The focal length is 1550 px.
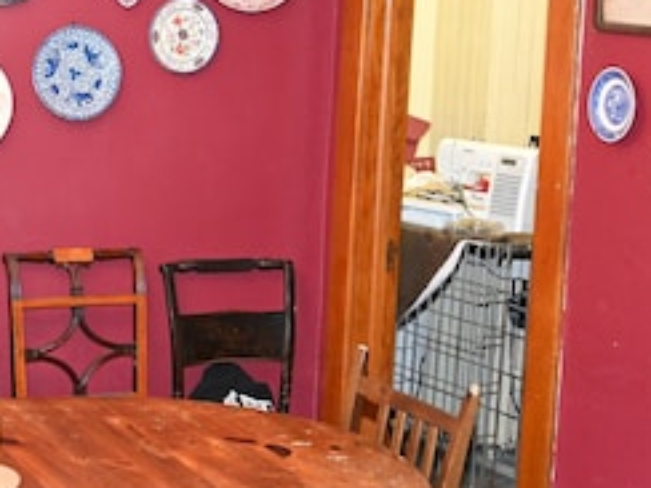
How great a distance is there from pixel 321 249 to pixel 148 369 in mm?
646

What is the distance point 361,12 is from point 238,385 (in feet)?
3.69

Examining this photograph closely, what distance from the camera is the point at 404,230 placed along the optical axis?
5230mm

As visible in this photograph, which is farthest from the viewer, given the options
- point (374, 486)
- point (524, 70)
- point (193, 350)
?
point (524, 70)

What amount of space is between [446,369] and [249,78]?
3.97ft

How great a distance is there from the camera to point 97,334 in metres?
4.34

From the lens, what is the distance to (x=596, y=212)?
3668mm

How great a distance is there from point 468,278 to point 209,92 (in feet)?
3.47

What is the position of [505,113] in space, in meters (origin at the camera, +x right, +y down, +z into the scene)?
(0.71, -0.52, 6.21)

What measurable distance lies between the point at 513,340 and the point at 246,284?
2.93 feet

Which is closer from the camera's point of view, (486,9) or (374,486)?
(374,486)

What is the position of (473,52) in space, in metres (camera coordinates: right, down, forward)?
(0.60, -0.79, 6.41)

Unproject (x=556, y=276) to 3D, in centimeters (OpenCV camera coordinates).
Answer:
(54, 7, 377)

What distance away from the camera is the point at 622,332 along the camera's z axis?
3.61 metres

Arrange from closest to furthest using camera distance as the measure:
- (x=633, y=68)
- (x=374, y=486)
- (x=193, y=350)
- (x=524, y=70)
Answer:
(x=374, y=486)
(x=633, y=68)
(x=193, y=350)
(x=524, y=70)

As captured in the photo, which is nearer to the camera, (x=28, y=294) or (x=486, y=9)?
(x=28, y=294)

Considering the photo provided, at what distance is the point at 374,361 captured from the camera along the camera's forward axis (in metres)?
4.56

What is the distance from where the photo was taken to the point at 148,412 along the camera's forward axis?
3211mm

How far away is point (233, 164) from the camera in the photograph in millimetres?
4512

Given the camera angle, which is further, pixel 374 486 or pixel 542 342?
pixel 542 342

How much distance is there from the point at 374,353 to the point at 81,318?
2.97 feet

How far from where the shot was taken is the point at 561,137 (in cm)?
374

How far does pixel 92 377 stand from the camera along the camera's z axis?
430 cm
